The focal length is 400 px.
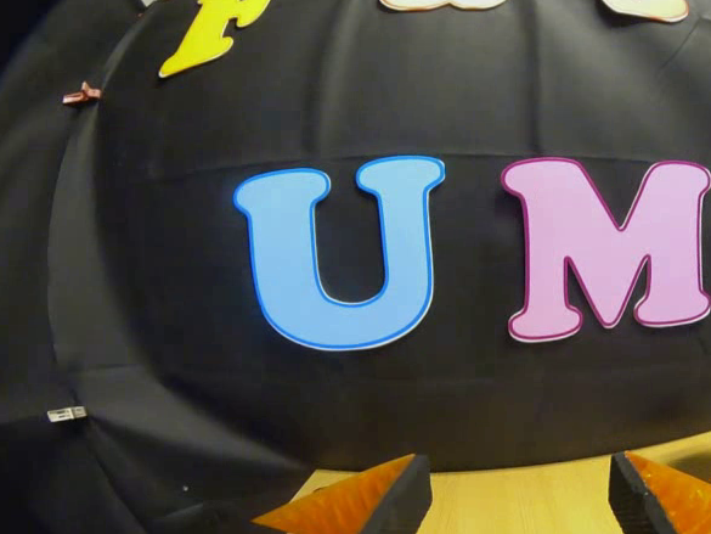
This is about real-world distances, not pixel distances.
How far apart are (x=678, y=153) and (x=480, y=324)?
18.28 inches

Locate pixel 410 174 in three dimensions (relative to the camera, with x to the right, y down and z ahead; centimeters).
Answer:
(7.3, -15.3, 55.3)

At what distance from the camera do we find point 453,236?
0.554 meters

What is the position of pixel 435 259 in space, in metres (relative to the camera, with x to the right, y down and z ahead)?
(0.118, -0.012, 0.563)

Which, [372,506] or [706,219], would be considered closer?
[372,506]

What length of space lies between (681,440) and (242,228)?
36.89 inches

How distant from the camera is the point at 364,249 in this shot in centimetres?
57.9

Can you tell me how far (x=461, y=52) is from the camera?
20.31 inches

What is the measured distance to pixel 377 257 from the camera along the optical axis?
574 mm

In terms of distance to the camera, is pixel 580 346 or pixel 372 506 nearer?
pixel 372 506

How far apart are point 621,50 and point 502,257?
1.506 feet

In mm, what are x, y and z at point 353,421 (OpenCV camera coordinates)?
(-23, 298, 635)

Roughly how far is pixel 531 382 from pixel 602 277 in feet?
0.738

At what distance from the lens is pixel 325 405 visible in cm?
64.1

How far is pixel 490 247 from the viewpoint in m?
0.541

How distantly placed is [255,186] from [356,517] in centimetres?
59.3

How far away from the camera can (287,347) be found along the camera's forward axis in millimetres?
628

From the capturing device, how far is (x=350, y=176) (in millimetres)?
578

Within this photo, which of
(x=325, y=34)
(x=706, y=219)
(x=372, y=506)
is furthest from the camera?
(x=325, y=34)

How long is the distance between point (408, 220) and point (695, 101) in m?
0.551

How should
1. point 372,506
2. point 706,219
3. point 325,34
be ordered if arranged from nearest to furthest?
point 372,506 < point 706,219 < point 325,34

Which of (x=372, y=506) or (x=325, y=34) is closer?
(x=372, y=506)

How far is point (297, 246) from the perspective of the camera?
0.602m
